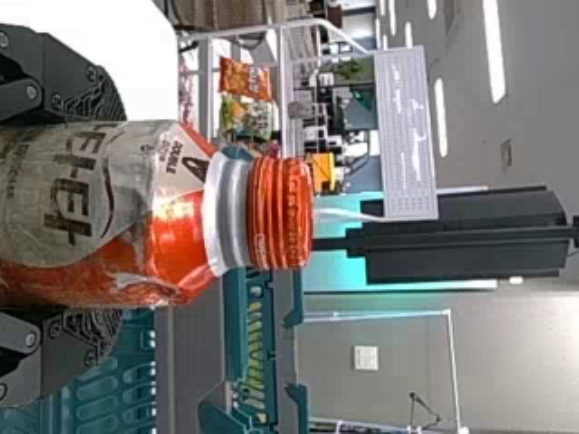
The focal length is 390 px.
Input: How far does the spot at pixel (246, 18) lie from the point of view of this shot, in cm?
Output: 209.1
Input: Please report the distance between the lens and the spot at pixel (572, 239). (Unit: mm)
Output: 1408
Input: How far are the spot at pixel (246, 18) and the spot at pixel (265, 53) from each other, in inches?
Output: 150.2
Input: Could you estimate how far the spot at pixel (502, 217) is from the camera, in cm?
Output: 145.6
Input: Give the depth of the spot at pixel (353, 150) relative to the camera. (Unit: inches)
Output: 331.0
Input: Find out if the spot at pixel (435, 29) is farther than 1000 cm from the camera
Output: No.
